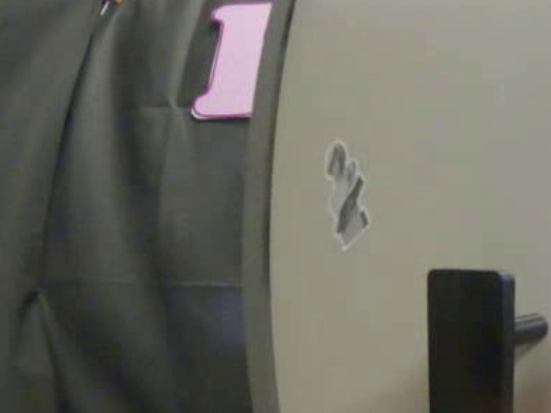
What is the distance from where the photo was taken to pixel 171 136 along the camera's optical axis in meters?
0.920

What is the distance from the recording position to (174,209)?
2.966ft

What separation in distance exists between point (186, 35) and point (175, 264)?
54.7cm

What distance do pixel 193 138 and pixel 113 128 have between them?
0.201 meters

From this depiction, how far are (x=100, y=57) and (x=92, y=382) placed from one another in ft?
2.638

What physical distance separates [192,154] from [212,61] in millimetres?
229

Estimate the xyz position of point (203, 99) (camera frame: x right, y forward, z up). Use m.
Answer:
(-0.162, 0.917, 0.245)

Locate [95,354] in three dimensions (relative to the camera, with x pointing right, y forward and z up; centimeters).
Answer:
(-42.5, 89.3, -33.9)

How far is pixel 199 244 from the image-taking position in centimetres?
89.2

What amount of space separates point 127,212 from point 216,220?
0.198 meters

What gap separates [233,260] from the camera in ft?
2.901

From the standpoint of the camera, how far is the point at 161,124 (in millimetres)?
929

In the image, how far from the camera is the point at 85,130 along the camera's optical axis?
0.949 meters

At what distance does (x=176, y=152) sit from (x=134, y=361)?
0.488 m

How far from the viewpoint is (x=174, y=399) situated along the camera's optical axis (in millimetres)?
880

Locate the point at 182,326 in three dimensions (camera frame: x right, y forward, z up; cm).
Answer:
(-20.4, 88.4, -26.3)

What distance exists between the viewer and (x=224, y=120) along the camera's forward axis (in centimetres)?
90.9

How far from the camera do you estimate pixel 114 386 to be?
89.0 centimetres
